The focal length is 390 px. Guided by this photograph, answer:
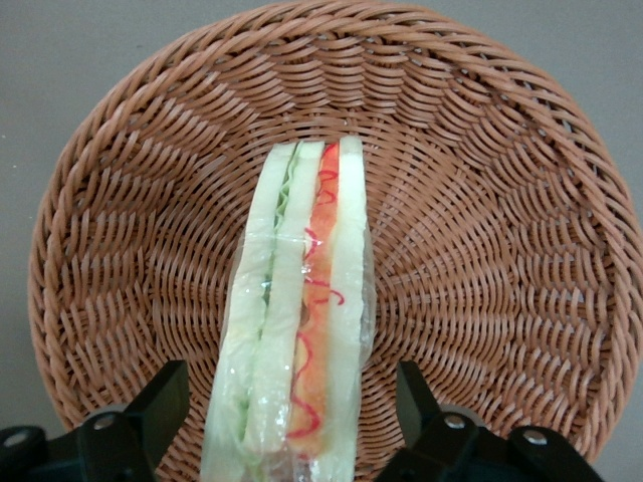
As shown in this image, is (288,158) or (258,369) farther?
(288,158)

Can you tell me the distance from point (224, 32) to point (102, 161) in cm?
8.2

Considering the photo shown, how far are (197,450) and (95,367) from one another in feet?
0.26

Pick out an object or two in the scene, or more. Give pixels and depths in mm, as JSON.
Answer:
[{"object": "sandwich", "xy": [301, 321], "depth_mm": 137}, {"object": "basket", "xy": [482, 251], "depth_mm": 215}]

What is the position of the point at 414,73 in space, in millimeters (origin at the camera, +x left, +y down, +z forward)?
(-41, -78, 175)

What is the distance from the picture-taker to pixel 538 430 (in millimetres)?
100

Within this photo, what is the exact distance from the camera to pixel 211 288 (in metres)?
0.23

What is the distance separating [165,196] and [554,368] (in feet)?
0.75

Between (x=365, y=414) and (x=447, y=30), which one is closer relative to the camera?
(x=447, y=30)

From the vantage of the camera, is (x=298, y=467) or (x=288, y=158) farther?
(x=288, y=158)

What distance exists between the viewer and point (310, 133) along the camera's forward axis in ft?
0.68

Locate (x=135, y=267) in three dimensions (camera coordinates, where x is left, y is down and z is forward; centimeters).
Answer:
(10.9, 1.2, 22.4)

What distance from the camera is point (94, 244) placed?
19.9 centimetres

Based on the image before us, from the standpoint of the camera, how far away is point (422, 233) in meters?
0.22

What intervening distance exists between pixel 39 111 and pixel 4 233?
0.08 m

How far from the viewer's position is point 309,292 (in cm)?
14.4

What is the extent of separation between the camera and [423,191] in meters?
0.21

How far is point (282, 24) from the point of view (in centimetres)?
15.9
